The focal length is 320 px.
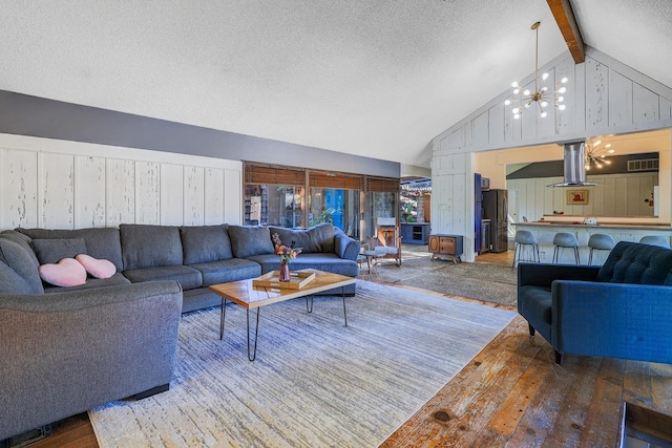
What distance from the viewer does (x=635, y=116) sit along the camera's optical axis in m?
5.16

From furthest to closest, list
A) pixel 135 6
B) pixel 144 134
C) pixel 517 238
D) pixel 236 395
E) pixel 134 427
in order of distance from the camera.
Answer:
1. pixel 517 238
2. pixel 144 134
3. pixel 135 6
4. pixel 236 395
5. pixel 134 427

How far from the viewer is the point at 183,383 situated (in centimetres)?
210

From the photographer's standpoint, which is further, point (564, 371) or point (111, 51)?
point (111, 51)

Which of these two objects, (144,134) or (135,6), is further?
(144,134)

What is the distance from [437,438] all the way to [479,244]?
699cm

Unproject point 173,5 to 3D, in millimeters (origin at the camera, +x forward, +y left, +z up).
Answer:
(2871, 1478, 1989)

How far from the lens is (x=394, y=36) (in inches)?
159

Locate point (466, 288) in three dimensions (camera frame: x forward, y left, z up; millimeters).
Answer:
(4688, -1944, -953)

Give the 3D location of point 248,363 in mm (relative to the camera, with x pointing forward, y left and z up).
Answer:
(2379, 662, -1054)

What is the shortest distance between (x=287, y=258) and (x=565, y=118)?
5.92m

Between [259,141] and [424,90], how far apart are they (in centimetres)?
297

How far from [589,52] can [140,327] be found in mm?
7559

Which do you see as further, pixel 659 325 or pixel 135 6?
pixel 135 6

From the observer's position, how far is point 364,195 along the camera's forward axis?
745cm

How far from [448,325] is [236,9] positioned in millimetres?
3759

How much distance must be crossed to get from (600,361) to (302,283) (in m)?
2.43

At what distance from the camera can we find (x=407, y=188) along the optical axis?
1235 centimetres

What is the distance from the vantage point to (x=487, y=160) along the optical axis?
29.8ft

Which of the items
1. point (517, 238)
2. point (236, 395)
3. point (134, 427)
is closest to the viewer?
point (134, 427)

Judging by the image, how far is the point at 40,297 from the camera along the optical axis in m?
1.55

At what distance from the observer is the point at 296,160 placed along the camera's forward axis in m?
5.87

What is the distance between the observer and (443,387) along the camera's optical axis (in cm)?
206
